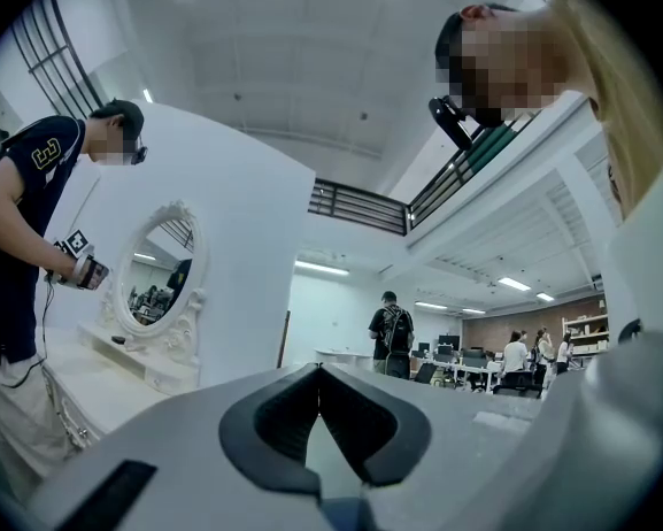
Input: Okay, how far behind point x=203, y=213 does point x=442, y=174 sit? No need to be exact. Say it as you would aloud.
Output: one thousand eight hundred nine millimetres
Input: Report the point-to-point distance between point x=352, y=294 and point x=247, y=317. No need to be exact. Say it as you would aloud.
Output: three thousand four hundred forty millimetres
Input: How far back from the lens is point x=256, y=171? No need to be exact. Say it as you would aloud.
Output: nine hundred ninety-seven millimetres
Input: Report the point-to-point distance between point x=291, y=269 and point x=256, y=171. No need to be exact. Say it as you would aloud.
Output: six hundred ninety-seven millimetres
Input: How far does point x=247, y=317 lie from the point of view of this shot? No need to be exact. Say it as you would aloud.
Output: seven hundred twenty-six millimetres
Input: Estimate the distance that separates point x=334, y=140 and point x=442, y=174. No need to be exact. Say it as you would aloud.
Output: three thousand four hundred ninety-three millimetres
